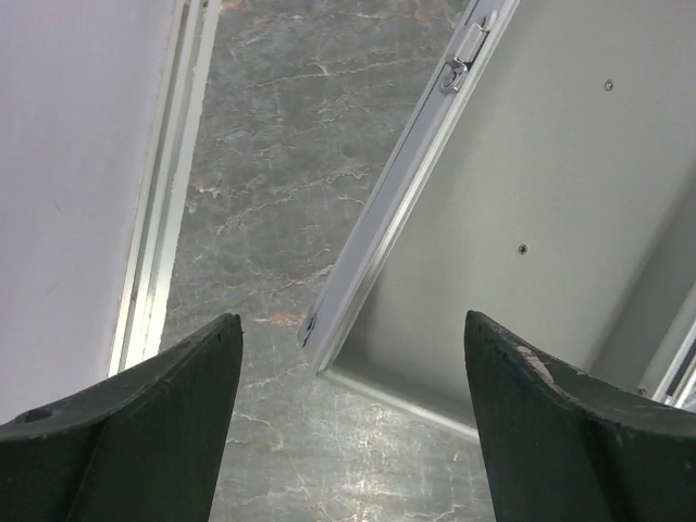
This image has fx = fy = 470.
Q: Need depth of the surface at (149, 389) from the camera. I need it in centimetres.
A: ~8.7 centimetres
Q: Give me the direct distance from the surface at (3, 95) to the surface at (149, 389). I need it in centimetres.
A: ~34.0 centimetres
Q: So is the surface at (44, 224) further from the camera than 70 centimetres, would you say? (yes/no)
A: no
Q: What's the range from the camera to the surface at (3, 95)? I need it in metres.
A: ~0.325 metres
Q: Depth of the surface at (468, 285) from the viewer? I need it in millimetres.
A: ~212 millimetres
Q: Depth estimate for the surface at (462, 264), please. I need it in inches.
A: ~8.3 inches
